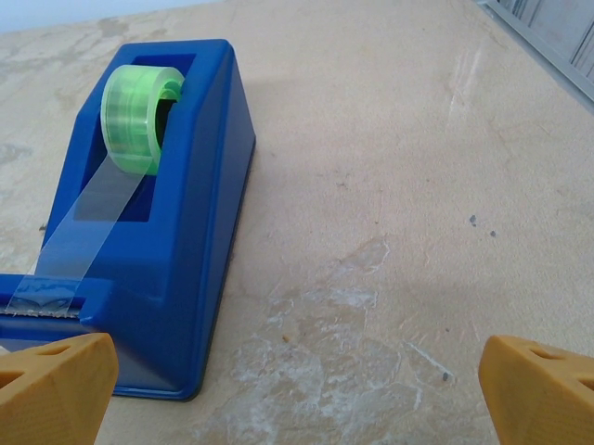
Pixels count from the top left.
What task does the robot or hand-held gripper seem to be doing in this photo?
The open gripper seems to be approaching a tape dispenser, perhaps to take hold of it or pull off some tape.
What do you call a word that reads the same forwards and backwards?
A palindrome
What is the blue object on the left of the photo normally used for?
Holding and cutting sticky tape
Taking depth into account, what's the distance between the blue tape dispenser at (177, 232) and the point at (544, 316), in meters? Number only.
0.152
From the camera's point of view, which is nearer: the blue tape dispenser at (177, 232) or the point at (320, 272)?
blue tape dispenser at (177, 232)
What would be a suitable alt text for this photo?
A blue tape dispenser with a green-cored roll sits on a worn beige surface, with two orange gripper fingers at the lower edges.
